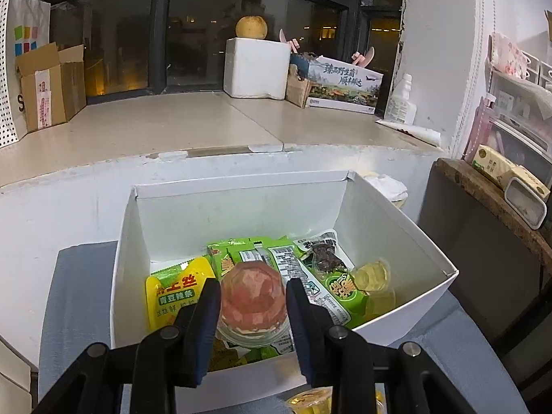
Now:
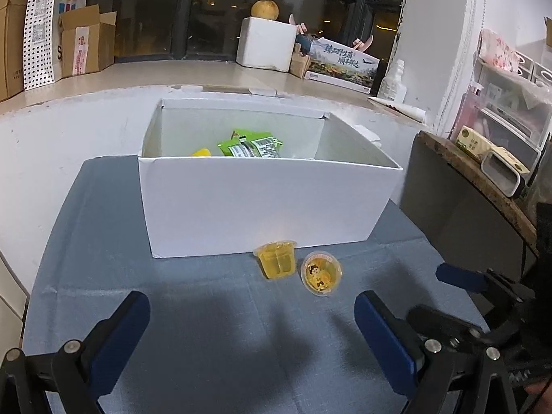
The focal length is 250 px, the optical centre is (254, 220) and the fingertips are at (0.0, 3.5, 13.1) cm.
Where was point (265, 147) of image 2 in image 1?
[283, 255]
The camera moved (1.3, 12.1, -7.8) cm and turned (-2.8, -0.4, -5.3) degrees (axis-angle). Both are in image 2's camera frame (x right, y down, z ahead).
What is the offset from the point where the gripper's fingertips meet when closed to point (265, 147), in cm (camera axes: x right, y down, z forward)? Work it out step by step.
Match in image 1: (283, 255)
Lens distortion: small
Without the rotation = (283, 255) rotated by (2.8, 0.4, 5.3) degrees = (282, 245)
Parallax in y = 245 − 147 = 98 px
Pixels from centre = 245 − 220 = 25 px
Depth = (focal length × move down − pixels from centre × move ahead) ÷ parallax = (250 × 12.1 − 25 × (-7.8)) ÷ 98 = (3025 − (-195)) ÷ 98 = 3220 ÷ 98 = 32.9 cm
Right of the camera ≈ 1.6 cm
Down from the camera ≈ -9.9 cm
Offset = (right, down, depth) − fingertips = (1.6, -9.9, 32.9) − (0.0, 3.5, 13.1) = (1.6, -13.4, 19.8) cm
If I closed now, would that point be between the fingertips? no
